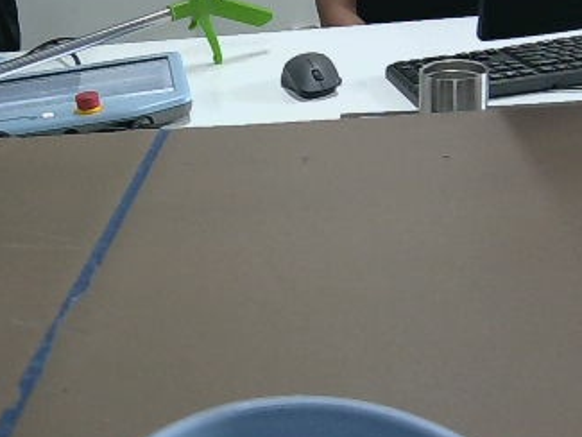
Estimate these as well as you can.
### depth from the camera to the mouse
The mouse sits about 104.7cm away.

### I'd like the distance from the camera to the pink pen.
I don't see the pink pen anywhere in the frame.

